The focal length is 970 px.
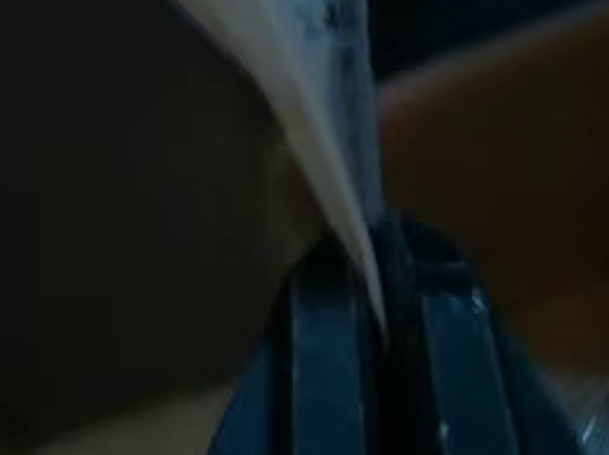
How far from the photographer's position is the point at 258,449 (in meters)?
0.076

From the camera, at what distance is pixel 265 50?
0.086 m

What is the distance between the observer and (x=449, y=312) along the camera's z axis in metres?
0.083

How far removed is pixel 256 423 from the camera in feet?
0.255

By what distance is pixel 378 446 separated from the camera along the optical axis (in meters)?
0.075

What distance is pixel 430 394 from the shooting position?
3.02 inches

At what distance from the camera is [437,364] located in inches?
3.07

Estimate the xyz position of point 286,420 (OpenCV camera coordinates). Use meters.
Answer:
(-0.001, 0.015, 0.077)

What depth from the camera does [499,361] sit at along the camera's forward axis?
79 mm

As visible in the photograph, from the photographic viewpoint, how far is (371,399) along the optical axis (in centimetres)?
7.8
